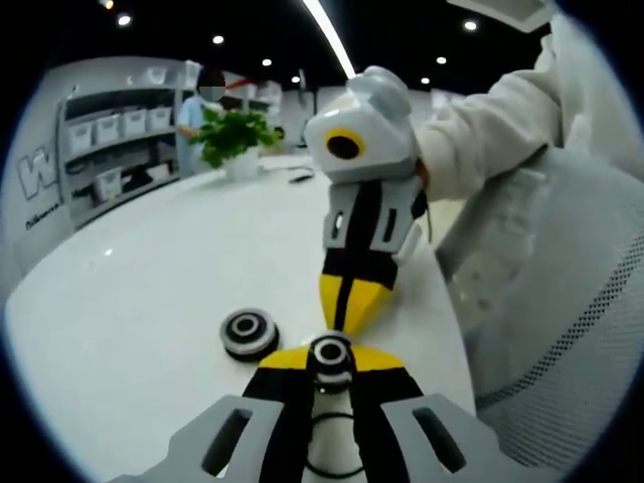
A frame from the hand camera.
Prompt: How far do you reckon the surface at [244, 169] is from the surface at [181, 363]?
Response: About 76.2 centimeters.

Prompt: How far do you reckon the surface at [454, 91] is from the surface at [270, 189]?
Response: About 523.4 centimeters.

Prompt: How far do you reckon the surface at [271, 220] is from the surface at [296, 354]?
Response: About 29.7 centimeters.

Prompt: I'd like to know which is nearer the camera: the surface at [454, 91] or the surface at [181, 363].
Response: The surface at [181, 363].

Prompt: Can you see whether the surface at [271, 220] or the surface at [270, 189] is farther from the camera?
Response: The surface at [270, 189].

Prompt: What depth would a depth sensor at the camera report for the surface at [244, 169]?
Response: About 73.9 centimeters.

